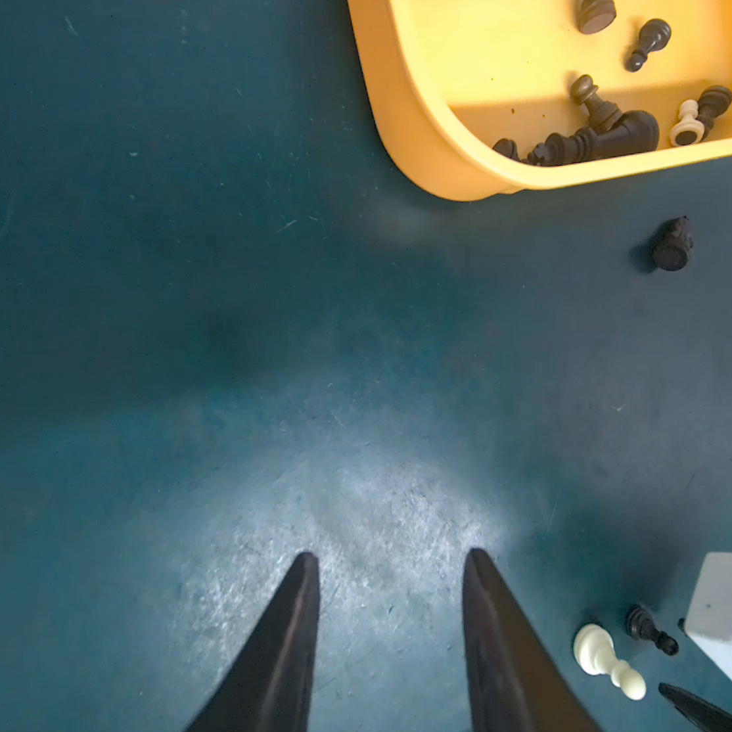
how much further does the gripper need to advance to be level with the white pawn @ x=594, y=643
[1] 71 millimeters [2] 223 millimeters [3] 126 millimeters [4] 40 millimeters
1

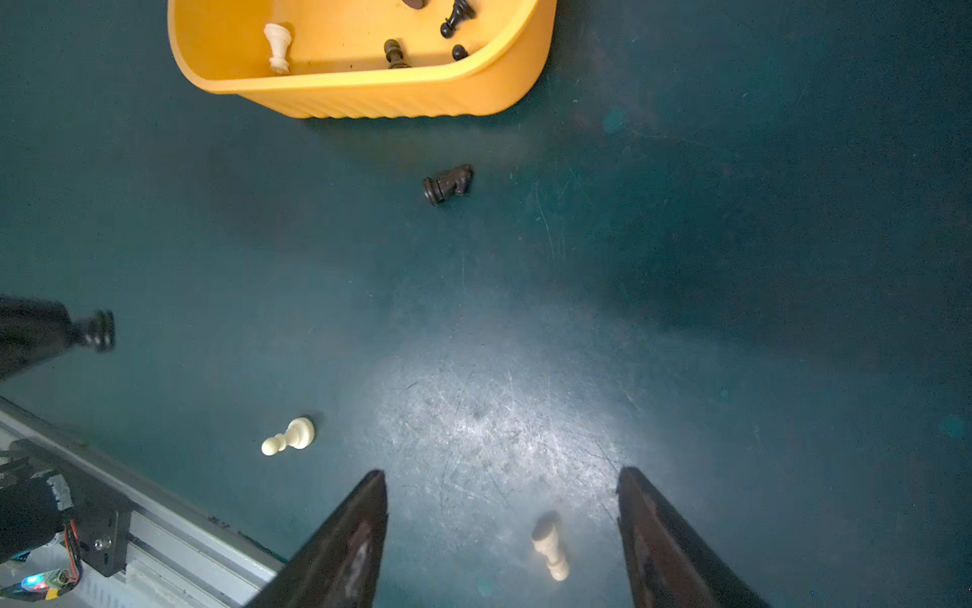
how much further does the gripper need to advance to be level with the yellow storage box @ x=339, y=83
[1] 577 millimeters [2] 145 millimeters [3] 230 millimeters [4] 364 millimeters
2

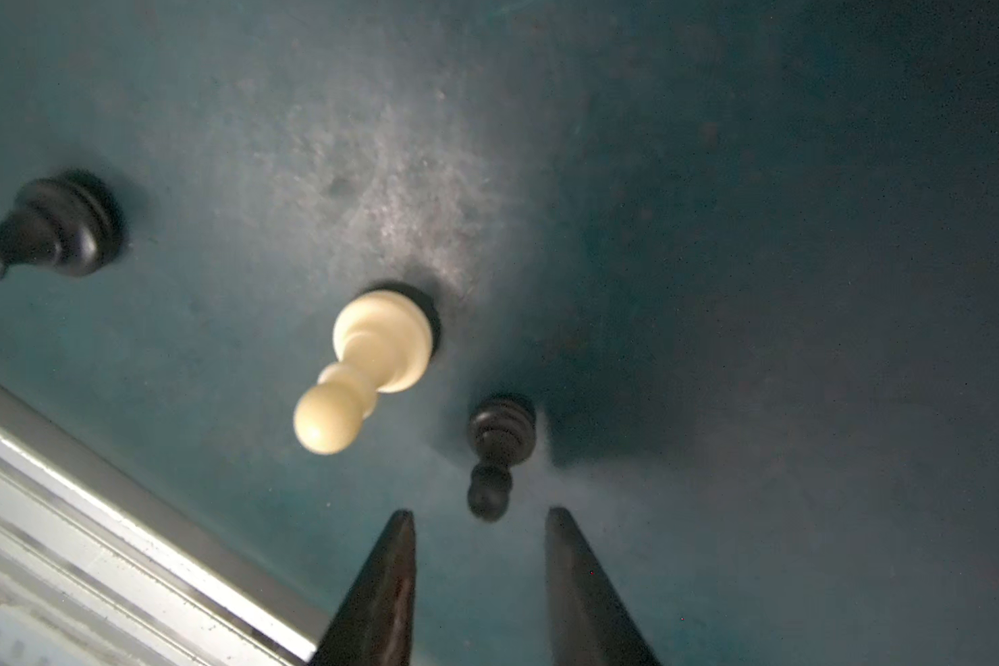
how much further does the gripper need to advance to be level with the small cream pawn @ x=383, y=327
17 millimeters

